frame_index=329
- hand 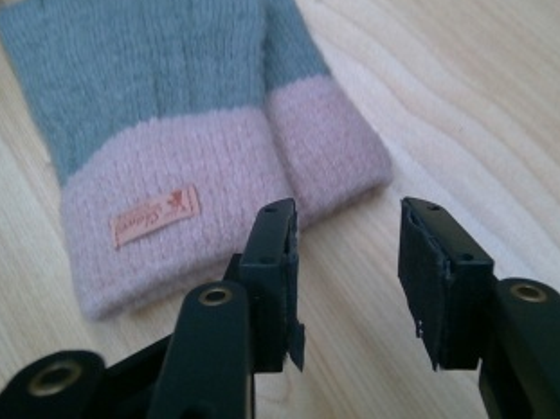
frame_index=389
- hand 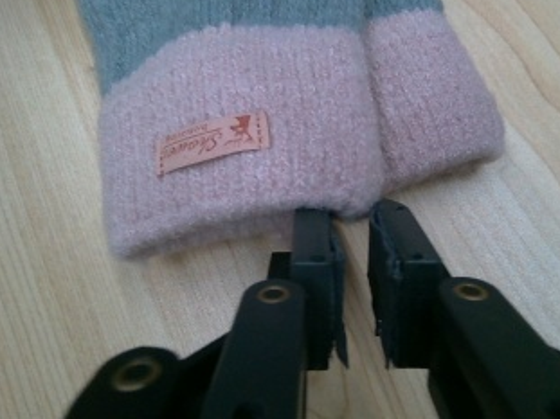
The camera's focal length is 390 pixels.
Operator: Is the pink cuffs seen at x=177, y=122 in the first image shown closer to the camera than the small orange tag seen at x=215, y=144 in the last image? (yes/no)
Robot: no
